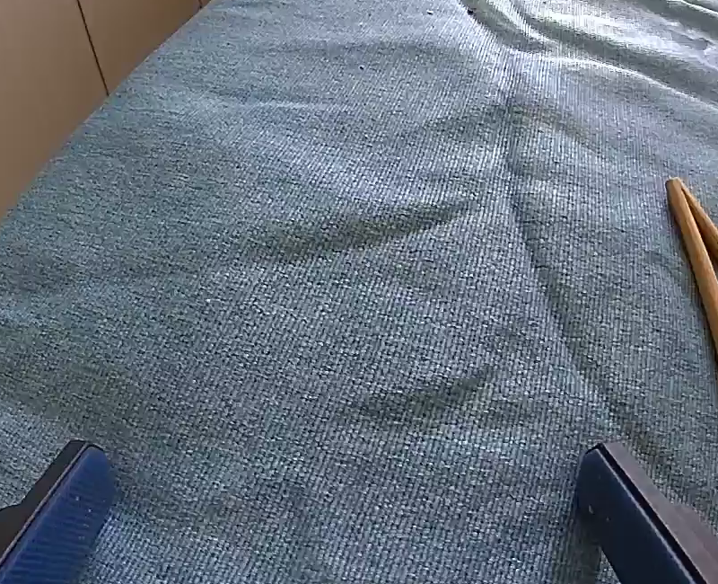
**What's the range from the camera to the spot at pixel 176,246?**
14.2 cm

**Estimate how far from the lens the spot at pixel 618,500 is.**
9.0 cm

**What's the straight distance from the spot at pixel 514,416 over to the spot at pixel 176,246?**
9.6 cm

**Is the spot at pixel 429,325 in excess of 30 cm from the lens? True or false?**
false

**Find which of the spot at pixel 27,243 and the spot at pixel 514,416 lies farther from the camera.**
the spot at pixel 27,243

